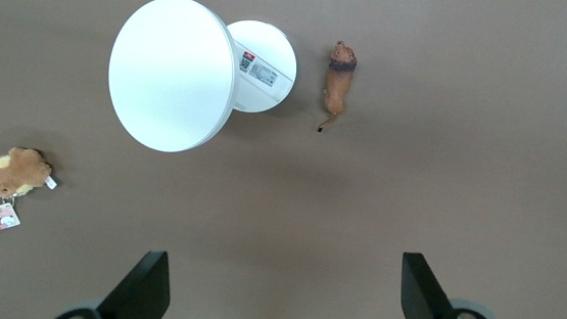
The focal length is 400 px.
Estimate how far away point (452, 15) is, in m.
0.523
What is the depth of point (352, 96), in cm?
54.6
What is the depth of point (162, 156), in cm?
56.3
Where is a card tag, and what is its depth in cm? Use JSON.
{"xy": [0, 217], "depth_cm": 58.0}
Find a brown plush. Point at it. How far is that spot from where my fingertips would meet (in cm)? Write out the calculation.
Where the fingertips would meet: pixel (286, 261), depth ~ 16.4 cm
Brown plush: pixel (20, 171), depth ~ 53.8 cm
Forward = object depth - fingertip depth = 53.8 - 16.4 = 37.4 cm
Right of the fingertips ~ -38.8 cm
Down from the fingertips ~ 1.9 cm
Distance = sqrt(forward**2 + right**2 + down**2) = sqrt(37.4**2 + (-38.8)**2 + 1.9**2) = 53.9 cm
